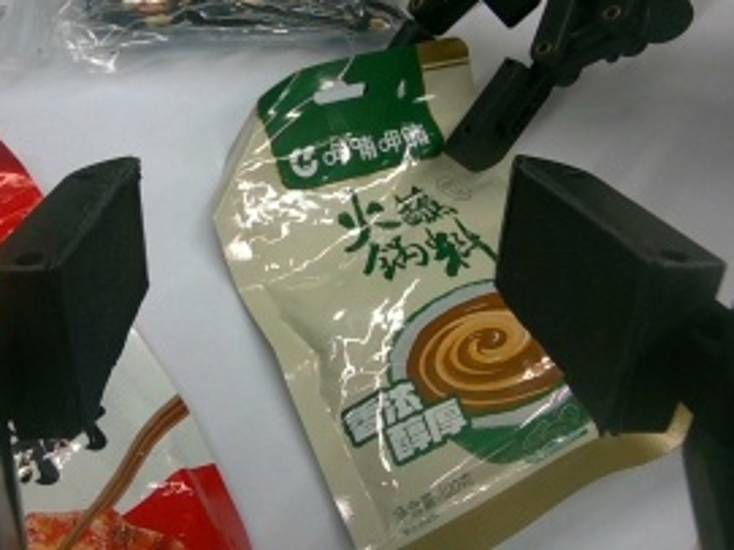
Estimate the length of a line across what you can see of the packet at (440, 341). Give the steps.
Actual size ≈ 17.0 cm
Endpoints: (297, 73), (533, 515)
Apparent size = √((533 − 297)² + (515 − 73)²) = 501 px
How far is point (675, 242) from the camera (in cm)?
7.6
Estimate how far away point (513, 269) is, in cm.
10.3
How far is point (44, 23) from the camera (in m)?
0.29
